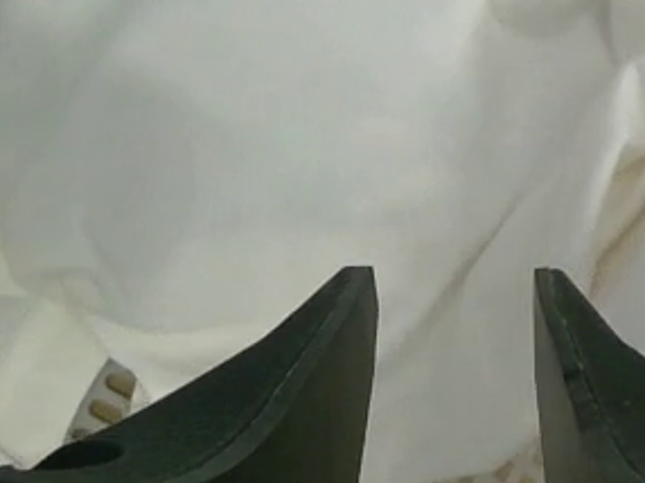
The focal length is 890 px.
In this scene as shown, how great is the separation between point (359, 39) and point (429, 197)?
5.5 cm

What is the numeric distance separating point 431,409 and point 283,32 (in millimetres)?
124

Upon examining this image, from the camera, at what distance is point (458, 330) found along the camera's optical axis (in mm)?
279

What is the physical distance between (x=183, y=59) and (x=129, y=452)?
0.20 meters

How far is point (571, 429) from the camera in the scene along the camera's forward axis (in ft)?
0.29

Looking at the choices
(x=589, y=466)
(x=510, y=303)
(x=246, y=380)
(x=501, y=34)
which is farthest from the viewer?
(x=501, y=34)

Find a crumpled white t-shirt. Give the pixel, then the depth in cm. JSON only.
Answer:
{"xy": [213, 32], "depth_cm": 26.8}

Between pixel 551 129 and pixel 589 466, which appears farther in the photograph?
pixel 551 129

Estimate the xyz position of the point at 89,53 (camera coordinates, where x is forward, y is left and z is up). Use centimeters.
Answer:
(26.5, 6.6, 5.4)

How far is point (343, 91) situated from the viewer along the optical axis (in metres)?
0.28

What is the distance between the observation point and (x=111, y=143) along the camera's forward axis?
10.47 inches

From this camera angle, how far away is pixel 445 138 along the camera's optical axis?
0.933 ft

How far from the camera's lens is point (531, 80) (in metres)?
0.28

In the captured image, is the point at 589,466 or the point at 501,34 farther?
the point at 501,34

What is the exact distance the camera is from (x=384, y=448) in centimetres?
28.8

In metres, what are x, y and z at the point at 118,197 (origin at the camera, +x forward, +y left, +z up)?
(0.268, 0.057, 0.013)

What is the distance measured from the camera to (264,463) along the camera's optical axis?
8.4 centimetres

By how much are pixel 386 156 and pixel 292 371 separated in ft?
0.61
